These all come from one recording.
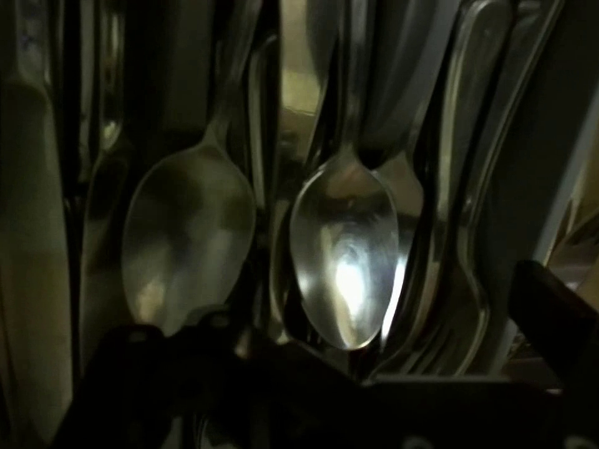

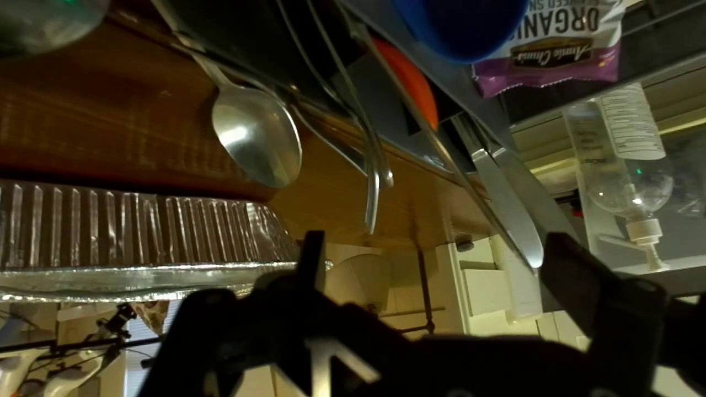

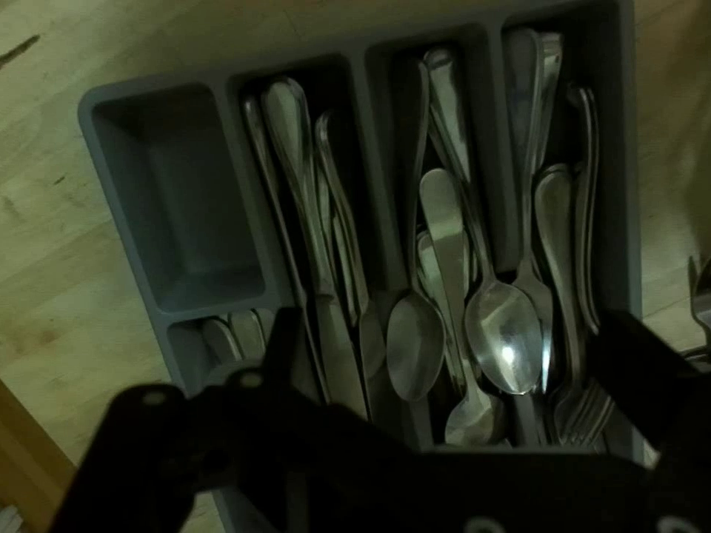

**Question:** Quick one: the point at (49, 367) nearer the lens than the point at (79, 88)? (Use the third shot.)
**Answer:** no

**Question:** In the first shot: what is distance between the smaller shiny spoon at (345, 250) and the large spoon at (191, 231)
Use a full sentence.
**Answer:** The distance from the smaller shiny spoon at (345, 250) to the large spoon at (191, 231) is 5.0 centimeters.

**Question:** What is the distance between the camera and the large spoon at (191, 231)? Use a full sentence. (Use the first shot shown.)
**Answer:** By my estimate, the large spoon at (191, 231) is 14.4 centimeters from the camera.

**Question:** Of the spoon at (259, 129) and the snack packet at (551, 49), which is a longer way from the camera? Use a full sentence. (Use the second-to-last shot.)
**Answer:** Looking at the spoon at (259, 129) and the snack packet at (551, 49), the one further back is the snack packet.

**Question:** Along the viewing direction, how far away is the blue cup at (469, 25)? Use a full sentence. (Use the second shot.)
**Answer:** By my estimate, the blue cup at (469, 25) is 20.7 centimeters from the camera.

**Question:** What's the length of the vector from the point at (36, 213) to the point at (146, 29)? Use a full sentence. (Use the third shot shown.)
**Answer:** From the point at (36, 213) to the point at (146, 29) it is 12.5 centimeters.

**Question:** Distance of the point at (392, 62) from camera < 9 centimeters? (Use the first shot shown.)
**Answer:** no

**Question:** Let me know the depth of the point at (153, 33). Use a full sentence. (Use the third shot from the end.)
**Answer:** The estimated depth of the point at (153, 33) from the camera is 12.9 centimeters.

